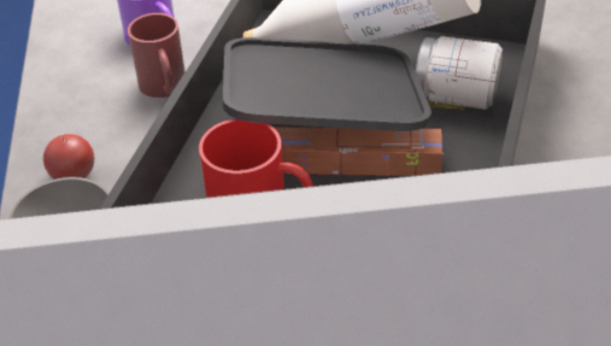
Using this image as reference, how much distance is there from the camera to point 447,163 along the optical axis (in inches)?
44.40

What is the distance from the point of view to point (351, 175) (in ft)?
3.668

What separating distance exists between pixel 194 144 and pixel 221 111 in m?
0.068

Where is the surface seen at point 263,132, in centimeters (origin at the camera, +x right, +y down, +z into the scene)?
(-4.6, -4.4, 102.4)

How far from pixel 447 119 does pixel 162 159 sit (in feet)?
1.169

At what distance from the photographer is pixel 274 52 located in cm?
118.9

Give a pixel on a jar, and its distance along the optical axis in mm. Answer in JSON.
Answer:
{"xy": [459, 71], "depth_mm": 1147}

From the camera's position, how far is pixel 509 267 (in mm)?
493

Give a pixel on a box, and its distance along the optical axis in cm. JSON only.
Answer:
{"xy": [362, 151], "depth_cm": 109.3}

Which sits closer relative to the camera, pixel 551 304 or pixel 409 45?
pixel 551 304

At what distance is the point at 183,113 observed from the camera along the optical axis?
114.6cm

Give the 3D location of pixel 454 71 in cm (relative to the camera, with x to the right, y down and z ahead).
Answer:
(17.8, -12.1, 114.9)

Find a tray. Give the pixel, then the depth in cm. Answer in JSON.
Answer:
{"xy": [322, 84], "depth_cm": 111.3}

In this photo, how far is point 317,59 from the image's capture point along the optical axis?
3.874 ft

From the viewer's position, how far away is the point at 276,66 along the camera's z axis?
114.9cm

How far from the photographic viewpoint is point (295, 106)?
3.456 feet

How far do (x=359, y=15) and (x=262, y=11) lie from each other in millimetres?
238

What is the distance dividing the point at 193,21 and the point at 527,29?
46.6cm

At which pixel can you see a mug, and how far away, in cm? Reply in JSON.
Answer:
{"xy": [157, 56], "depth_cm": 119.6}
